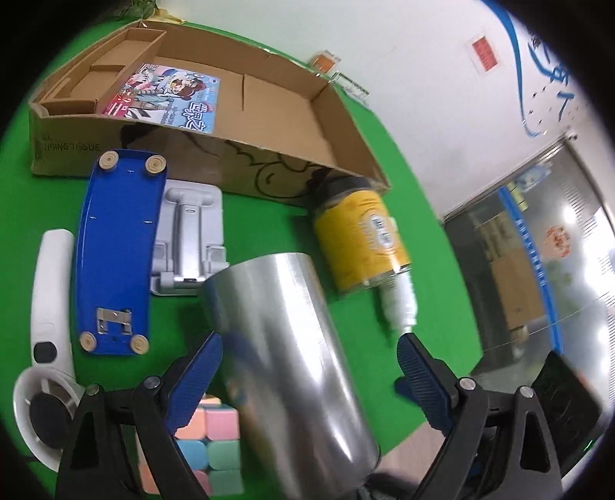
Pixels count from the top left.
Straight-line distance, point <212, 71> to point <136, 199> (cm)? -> roughly 35.2 cm
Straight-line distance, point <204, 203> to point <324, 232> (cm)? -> roughly 12.0 cm
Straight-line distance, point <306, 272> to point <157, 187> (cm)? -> roughly 11.5 cm
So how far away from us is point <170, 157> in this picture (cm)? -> The camera is 15.2 cm from point <170, 157>.
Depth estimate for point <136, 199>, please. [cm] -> Approximately 11.8 cm.
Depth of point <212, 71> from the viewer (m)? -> 0.291 m.
